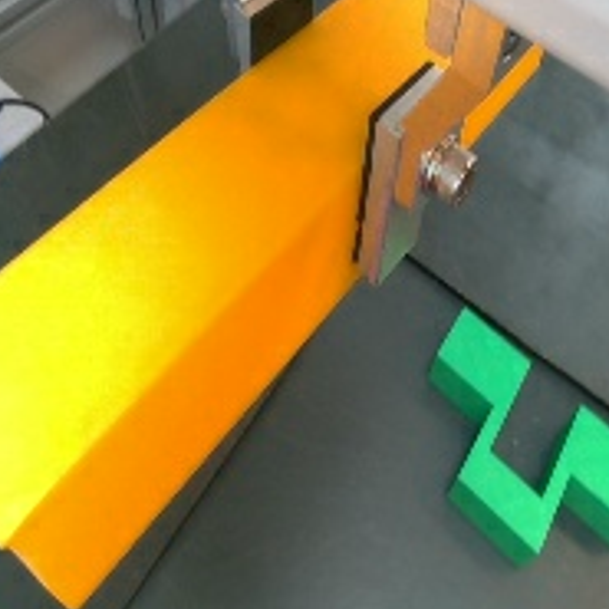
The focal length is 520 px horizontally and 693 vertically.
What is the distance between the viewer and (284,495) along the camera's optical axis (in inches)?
14.80

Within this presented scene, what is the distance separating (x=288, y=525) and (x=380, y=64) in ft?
0.914

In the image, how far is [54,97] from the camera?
2.622ft

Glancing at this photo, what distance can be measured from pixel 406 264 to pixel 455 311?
2.14 inches

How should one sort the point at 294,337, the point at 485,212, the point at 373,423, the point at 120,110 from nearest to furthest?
the point at 294,337
the point at 120,110
the point at 373,423
the point at 485,212

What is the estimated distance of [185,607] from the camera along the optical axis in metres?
0.339

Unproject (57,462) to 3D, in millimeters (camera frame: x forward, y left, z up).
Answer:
(91, 44, -21)

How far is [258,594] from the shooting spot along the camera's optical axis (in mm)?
346

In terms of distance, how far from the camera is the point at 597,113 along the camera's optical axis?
39.3 cm

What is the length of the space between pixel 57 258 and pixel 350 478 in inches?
12.03

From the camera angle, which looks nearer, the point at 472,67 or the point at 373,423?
the point at 472,67

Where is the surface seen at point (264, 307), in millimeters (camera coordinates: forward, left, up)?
(123, 9, -1)

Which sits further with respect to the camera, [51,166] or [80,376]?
[51,166]

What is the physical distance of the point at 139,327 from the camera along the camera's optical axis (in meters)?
0.105

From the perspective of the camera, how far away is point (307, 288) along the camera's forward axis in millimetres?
136

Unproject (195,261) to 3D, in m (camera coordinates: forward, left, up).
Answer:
(0.114, 0.024, 0.007)

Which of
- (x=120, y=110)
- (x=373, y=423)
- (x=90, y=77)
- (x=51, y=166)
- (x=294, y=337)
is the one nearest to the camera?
(x=294, y=337)

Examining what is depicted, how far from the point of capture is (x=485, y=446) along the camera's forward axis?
0.370 meters

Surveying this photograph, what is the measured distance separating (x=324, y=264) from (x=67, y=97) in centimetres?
82.3

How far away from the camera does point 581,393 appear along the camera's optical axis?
42.8 cm

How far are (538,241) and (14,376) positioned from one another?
415mm

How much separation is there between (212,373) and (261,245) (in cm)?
2.4

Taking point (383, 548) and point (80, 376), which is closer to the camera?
point (80, 376)
